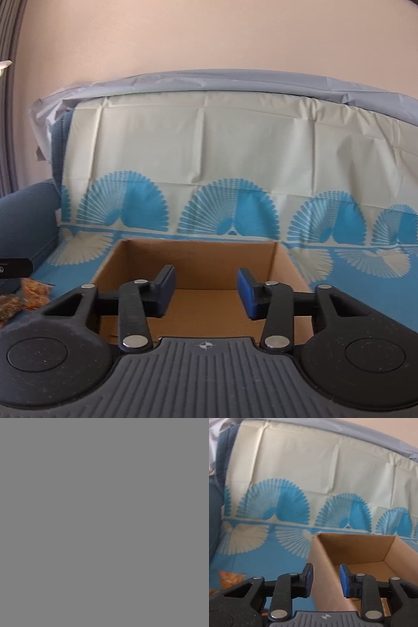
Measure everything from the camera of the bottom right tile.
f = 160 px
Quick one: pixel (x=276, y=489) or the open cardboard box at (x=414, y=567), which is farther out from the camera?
pixel (x=276, y=489)

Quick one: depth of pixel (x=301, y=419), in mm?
545

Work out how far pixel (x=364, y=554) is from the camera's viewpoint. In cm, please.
45.6

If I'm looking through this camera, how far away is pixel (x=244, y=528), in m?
0.531

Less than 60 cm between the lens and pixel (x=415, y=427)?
Nope.

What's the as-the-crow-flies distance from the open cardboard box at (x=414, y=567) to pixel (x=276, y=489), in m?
0.524

